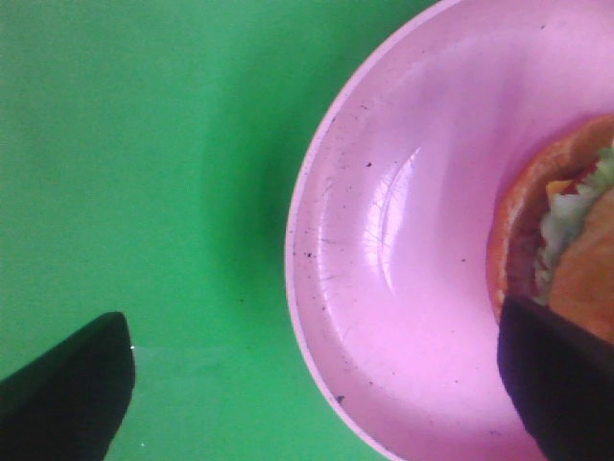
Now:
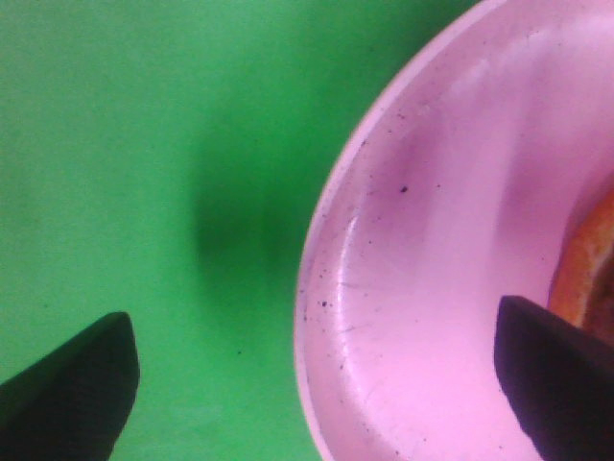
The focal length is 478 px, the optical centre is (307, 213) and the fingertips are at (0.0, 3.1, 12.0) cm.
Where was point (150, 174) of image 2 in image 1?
[171, 154]
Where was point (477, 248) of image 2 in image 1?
[428, 209]
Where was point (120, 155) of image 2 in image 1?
[149, 139]
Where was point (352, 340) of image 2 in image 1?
[331, 287]
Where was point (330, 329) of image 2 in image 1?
[314, 276]
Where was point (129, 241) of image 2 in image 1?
[155, 208]
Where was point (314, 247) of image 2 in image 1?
[299, 207]
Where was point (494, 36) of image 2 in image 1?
[430, 47]
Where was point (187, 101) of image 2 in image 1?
[201, 95]
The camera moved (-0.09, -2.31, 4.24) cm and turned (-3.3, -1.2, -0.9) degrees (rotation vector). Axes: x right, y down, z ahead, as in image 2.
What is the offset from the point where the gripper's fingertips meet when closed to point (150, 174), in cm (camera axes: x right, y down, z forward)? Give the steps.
Match in image 1: (171, 154)
Lens distortion: small
Corrected for the turn = (171, 154) rotated by (3.3, 1.2, 0.9) degrees = (182, 124)
Parallax in y = 124 - 174 = -50 px
Pixels from centre = 124 - 213 = -89 px
Depth = (focal length * move down - pixels from centre * move ahead) / parallax = (478 * (-2.31) - (-89) * 4.24) / (-50) = (-1104.18 - (-377.36)) / (-50) = -726.82 / (-50) = 14.5 cm
Right of the camera = (x - centre x) * depth / focal length = (150 - 307) * 14.5 / 478 = -4.8 cm
Down from the camera = (y - centre y) * depth / focal length = (174 - 213) * 14.5 / 478 = -1.2 cm
From the fingertips = (right, down, depth) - fingertips = (-4.8, -1.2, 14.5) - (0.0, 3.1, 12.0) = (-4.8, -4.3, 2.5) cm
Between the fingers? no
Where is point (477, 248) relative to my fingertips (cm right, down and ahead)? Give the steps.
Match in image 1: (428, 209)
Lens distortion: small
Corrected for the turn = (428, 209) rotated by (3.3, 1.2, 0.9) degrees = (439, 183)
Parallax in y = 183 - 248 = -65 px
Pixels from centre = 183 - 213 = -30 px
Depth = (focal length * move down - pixels from centre * move ahead) / parallax = (478 * (-2.31) - (-30) * 4.24) / (-65) = (-1104.18 - (-127.2)) / (-65) = -976.98 / (-65) = 15.0 cm
Right of the camera = (x - centre x) * depth / focal length = (477 - 307) * 15.0 / 478 = 5.3 cm
Down from the camera = (y - centre y) * depth / focal length = (248 - 213) * 15.0 / 478 = 1.1 cm
From the fingertips = (right, down, depth) - fingertips = (5.3, 1.1, 15.0) - (0.0, 3.1, 12.0) = (5.3, -2.0, 3.0) cm
Between the fingers? no
